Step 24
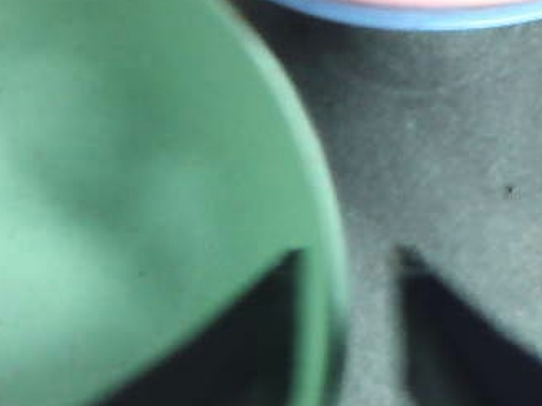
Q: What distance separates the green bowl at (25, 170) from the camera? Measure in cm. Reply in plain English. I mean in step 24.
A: The z-distance from the camera to the green bowl at (25, 170) is 20 centimetres.
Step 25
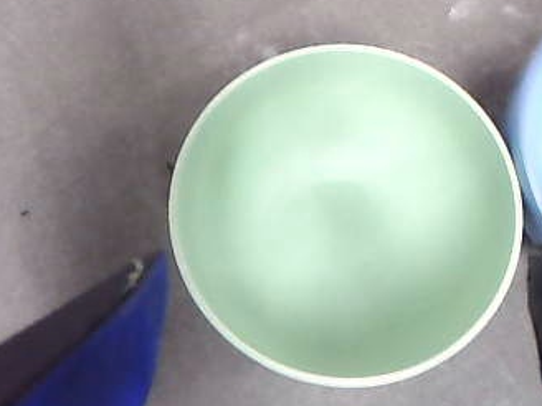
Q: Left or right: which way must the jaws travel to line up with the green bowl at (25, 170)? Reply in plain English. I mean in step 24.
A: Aligning the TCP with the green bowl at (25, 170) requires a shift to the left.
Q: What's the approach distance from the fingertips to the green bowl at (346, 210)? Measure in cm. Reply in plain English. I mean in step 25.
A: Depth-wise, along the approach, the green bowl at (346, 210) lies in front of the fingers by 24 centimetres.
